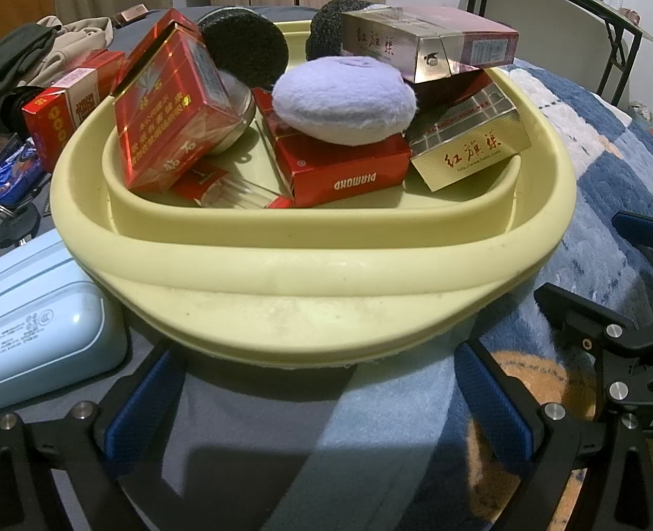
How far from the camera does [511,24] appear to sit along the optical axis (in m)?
1.264

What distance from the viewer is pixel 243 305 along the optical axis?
7.3 cm

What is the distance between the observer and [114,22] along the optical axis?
13.68 inches

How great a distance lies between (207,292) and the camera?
0.243 ft

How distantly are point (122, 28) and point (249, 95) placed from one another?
488mm

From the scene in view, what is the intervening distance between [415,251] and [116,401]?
0.301ft

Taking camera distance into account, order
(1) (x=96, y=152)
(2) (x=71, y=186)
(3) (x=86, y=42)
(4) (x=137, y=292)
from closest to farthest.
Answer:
(4) (x=137, y=292), (2) (x=71, y=186), (1) (x=96, y=152), (3) (x=86, y=42)

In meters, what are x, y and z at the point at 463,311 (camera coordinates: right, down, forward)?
(0.036, 0.012, 0.079)

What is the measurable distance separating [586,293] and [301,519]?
160mm

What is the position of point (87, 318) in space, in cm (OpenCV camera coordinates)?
(-8.0, 1.8, 8.4)

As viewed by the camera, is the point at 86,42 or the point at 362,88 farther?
the point at 86,42

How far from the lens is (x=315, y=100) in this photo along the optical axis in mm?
103

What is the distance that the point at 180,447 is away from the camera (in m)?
0.088

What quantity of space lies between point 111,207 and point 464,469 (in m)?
0.171

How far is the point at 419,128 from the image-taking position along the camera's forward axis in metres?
0.141

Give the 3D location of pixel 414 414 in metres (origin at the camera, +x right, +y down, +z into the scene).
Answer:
(0.030, 0.051, 0.098)

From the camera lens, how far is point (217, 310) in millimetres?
72

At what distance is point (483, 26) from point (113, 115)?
21.6 cm

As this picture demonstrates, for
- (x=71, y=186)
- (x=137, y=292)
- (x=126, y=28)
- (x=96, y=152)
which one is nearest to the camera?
(x=137, y=292)

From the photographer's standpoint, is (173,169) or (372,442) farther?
(173,169)

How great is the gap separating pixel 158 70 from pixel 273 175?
76 mm

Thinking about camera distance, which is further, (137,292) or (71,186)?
(71,186)

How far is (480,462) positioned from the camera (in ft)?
0.280
